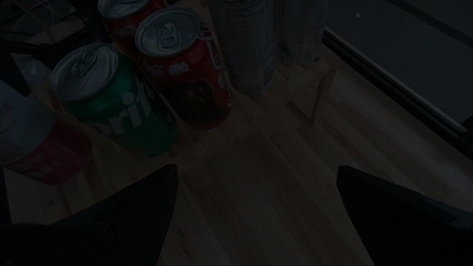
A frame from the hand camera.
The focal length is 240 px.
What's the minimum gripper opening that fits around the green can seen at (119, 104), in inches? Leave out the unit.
2.3
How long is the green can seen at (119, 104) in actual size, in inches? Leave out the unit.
4.9
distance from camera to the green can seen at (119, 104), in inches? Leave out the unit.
7.3
